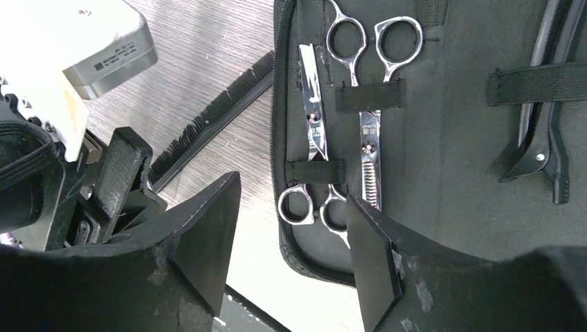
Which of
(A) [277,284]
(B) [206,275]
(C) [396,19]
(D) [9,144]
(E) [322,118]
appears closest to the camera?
(B) [206,275]

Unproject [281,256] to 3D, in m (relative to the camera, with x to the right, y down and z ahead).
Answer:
(-0.011, 0.071, 0.237)

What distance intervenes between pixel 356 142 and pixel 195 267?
132 mm

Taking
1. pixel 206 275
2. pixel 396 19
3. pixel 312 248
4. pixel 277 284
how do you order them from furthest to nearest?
pixel 277 284 > pixel 312 248 > pixel 396 19 > pixel 206 275

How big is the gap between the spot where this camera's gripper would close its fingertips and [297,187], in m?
0.057

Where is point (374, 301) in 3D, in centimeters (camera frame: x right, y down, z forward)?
(2.5, 4.3, 9.4)

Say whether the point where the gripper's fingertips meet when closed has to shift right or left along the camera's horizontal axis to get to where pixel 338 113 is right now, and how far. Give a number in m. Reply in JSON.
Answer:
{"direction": "right", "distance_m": 0.031}

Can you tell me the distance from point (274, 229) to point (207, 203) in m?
0.130

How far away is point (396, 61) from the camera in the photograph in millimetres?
170

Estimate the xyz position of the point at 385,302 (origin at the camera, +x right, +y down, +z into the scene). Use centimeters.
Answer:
(2.5, 3.8, 8.3)

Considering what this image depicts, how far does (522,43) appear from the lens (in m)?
0.142

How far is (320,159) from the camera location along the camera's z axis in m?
0.201

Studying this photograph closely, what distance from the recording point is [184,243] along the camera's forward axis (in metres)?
0.084

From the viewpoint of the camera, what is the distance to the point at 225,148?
243 mm

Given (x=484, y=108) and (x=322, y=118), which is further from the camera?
(x=322, y=118)

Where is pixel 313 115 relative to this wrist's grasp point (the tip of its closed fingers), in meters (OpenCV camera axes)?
(0.015, -0.050, 0.043)

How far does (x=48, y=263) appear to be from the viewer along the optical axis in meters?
0.041

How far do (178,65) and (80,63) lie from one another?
0.468ft

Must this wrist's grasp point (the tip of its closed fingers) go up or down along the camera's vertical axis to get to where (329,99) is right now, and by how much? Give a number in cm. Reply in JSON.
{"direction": "up", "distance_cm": 6.0}

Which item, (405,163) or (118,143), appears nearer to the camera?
(118,143)

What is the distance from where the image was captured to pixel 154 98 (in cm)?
26.6

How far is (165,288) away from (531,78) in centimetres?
16.5

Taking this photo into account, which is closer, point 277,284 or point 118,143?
point 118,143

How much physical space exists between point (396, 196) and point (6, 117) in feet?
0.700

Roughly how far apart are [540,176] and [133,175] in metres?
0.208

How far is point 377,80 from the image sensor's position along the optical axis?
0.180 m

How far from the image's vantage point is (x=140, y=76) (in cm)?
26.9
